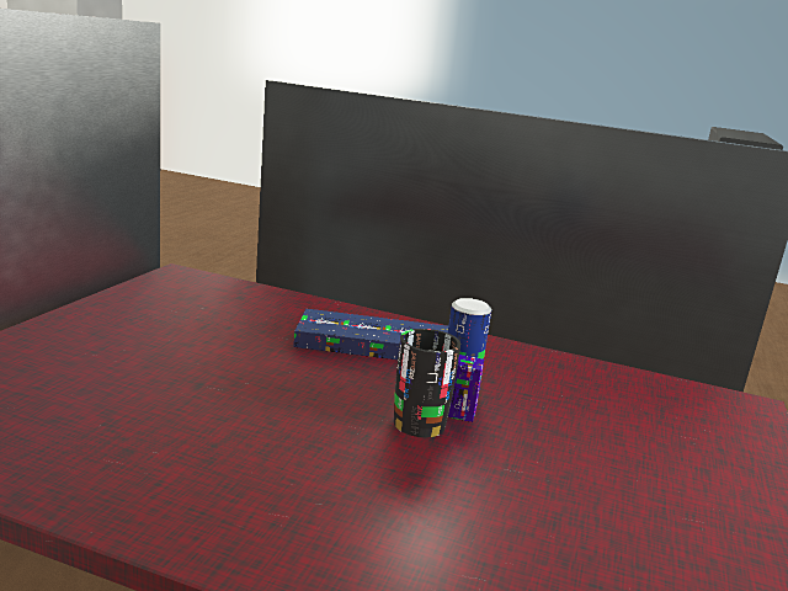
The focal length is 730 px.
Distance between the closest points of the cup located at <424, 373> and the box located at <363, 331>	15 centimeters
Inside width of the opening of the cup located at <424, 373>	7 centimeters
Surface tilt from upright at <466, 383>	0 deg
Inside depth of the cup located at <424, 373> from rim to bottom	11 centimeters
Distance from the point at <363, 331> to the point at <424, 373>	27 centimeters
